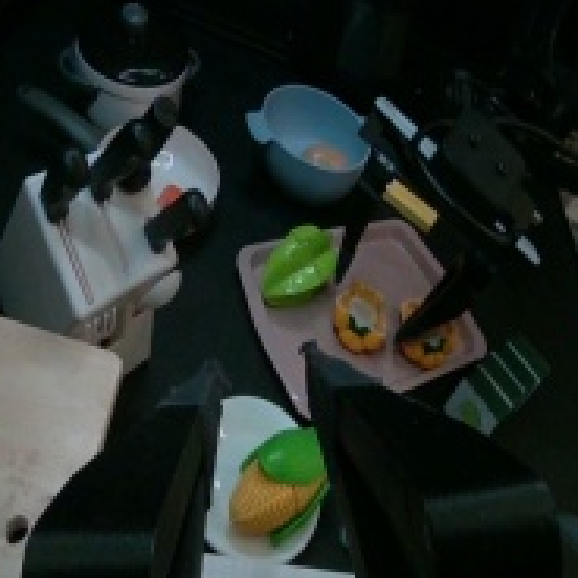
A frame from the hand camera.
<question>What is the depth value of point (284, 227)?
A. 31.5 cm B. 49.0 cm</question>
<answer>B. 49.0 cm</answer>
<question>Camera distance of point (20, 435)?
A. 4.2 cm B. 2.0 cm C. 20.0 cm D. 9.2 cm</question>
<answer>C. 20.0 cm</answer>
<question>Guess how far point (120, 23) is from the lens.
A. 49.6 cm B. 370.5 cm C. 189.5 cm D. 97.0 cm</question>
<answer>A. 49.6 cm</answer>
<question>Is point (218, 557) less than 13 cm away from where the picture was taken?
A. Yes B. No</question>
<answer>B. No</answer>
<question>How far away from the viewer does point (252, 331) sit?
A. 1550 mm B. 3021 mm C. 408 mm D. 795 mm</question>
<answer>C. 408 mm</answer>
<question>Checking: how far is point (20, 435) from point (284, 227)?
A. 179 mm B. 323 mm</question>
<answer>B. 323 mm</answer>
